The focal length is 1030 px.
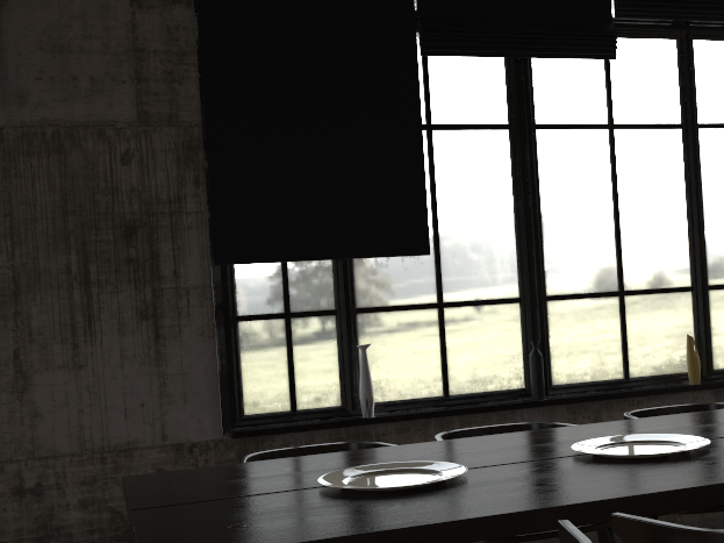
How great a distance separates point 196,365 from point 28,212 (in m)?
1.14

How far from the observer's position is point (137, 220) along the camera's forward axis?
5479 millimetres

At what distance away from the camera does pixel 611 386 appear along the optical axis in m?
6.20

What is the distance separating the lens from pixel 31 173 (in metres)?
5.36

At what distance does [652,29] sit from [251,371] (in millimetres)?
3251

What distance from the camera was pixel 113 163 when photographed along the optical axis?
546cm

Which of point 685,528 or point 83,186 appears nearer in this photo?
point 685,528

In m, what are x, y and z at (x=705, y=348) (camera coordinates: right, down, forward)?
(2.18, 0.48, 6.37)

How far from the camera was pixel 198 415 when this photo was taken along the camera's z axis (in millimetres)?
5503

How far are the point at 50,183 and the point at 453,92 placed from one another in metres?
2.29

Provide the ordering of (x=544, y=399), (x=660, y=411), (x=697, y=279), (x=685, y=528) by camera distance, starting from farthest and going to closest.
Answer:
(x=697, y=279), (x=544, y=399), (x=660, y=411), (x=685, y=528)

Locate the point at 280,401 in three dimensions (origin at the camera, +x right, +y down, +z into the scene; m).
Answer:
(-0.44, 0.72, 5.72)

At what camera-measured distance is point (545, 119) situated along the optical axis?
244 inches

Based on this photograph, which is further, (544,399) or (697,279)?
(697,279)

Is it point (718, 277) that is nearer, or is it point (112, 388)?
point (112, 388)

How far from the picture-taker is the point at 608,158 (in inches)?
248

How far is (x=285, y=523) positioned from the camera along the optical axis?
302cm

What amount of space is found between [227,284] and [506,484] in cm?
265

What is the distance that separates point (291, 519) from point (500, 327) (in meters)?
3.18

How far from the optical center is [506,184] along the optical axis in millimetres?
6113

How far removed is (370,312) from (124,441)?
1490 mm

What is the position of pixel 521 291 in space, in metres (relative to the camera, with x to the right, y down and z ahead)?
(0.95, 0.12, 6.11)

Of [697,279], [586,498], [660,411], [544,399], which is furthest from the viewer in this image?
[697,279]
